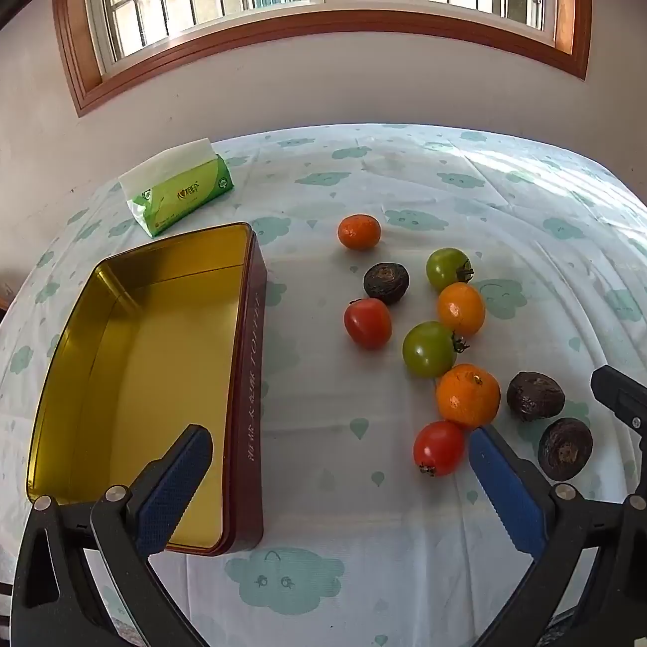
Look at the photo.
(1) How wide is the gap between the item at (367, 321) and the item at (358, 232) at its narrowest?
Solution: 7.7cm
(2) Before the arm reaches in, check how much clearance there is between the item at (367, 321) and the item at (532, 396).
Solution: 8.7cm
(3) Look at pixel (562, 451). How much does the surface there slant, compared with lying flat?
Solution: 30 degrees
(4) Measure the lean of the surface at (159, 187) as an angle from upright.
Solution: 34 degrees
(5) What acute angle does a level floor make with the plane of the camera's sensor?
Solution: 37 degrees
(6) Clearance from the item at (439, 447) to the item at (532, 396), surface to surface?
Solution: 4.2cm
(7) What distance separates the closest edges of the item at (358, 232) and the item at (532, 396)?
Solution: 16.1cm
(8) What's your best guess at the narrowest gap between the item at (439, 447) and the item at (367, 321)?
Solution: 6.5cm
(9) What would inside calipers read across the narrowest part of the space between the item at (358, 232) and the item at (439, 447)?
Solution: 16.6cm
